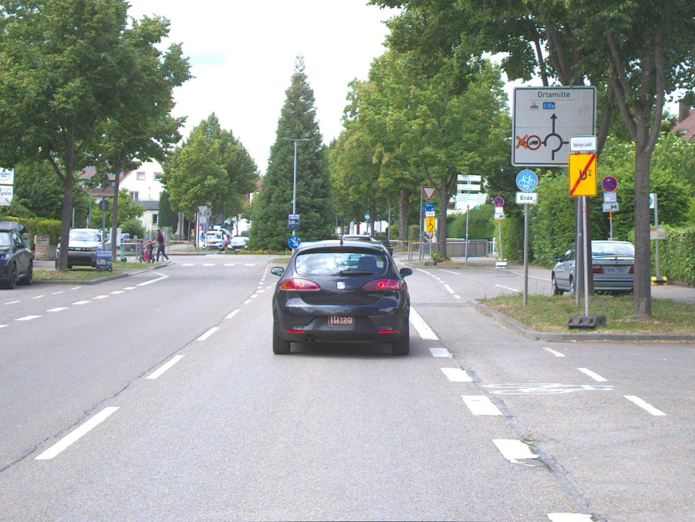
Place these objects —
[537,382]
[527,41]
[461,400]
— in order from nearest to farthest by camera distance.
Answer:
[461,400] < [537,382] < [527,41]

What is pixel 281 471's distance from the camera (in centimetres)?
963

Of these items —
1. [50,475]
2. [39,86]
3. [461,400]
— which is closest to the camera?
[50,475]

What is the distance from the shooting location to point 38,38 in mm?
48968

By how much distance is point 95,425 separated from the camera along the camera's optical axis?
1182 cm

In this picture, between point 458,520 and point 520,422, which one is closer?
point 458,520

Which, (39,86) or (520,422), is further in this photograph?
(39,86)

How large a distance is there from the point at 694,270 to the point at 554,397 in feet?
85.4

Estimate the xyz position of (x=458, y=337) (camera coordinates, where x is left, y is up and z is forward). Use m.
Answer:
(-1.65, -1.13, 22.14)

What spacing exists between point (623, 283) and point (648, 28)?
9706 millimetres

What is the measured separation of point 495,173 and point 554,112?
40.7m

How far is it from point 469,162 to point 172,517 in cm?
5796

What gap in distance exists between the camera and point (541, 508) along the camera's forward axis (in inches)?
329

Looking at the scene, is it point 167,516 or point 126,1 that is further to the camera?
point 126,1

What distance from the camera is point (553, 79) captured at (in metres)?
30.9

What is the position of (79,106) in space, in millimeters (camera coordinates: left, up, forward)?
(8473, 4828, 47103)

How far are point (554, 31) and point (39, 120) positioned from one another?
70.1ft

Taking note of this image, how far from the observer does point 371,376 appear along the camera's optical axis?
52.8ft

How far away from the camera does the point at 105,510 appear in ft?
27.0

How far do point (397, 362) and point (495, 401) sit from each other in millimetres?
4405

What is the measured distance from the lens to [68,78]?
47.6m

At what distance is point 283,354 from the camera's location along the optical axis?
1844cm

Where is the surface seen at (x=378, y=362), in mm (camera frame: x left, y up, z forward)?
(-367, -1210, 17930)
